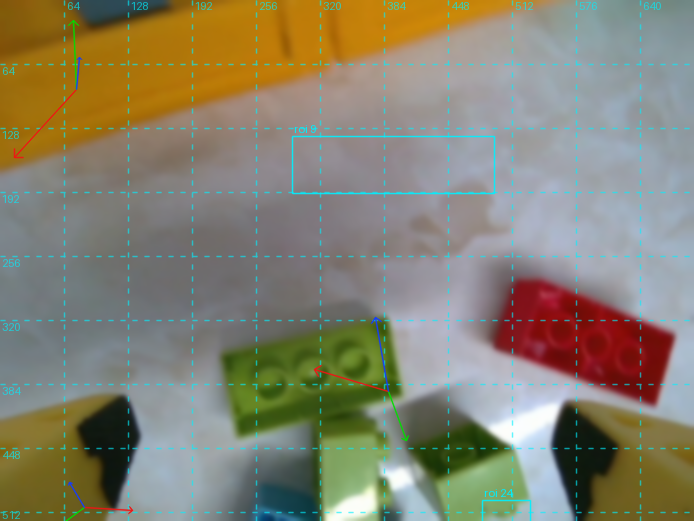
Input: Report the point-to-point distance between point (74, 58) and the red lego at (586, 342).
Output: About 0.203 m.
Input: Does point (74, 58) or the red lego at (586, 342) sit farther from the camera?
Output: The red lego at (586, 342).
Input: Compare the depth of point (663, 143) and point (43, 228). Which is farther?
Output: Point (663, 143).
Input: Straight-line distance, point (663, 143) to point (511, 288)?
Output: About 0.106 m.
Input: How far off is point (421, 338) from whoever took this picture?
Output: About 0.178 m.
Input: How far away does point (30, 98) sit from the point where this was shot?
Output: About 0.122 m.
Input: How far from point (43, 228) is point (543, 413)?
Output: About 0.216 m.
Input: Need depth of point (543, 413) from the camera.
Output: About 0.185 m.
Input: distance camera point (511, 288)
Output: About 0.185 m.
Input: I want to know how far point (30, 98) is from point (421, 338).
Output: About 0.157 m.
